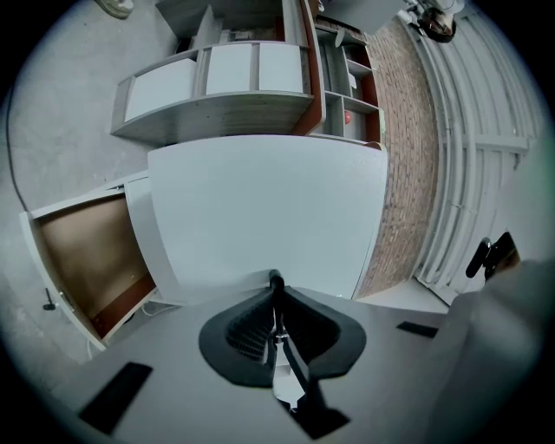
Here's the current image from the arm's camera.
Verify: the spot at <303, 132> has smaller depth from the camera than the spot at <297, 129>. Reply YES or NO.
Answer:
YES
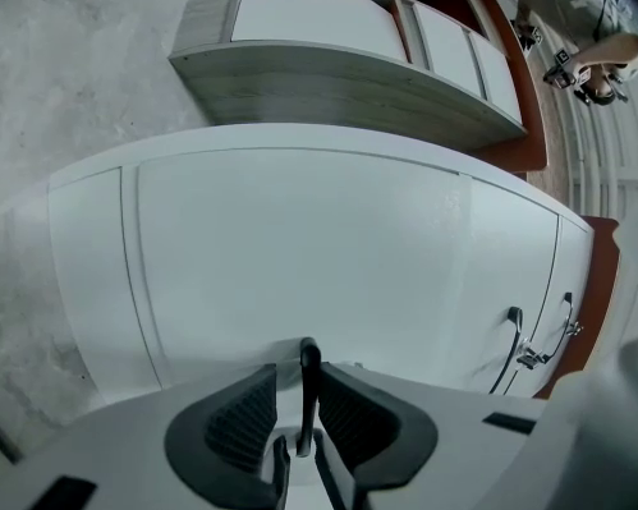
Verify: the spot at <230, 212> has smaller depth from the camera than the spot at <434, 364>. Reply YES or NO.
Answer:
YES
